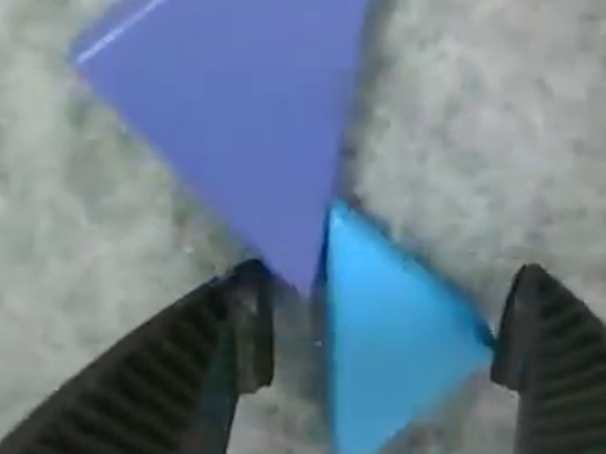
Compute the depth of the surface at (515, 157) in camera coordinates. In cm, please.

Approximately 11.6 cm.

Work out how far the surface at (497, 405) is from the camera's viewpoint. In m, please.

Approximately 0.139 m.

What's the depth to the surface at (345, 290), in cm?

Approximately 11.4 cm.

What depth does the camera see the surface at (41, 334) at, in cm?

Approximately 12.6 cm.

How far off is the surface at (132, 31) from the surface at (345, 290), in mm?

Approximately 45 mm.

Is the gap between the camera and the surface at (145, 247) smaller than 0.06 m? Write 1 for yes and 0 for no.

0

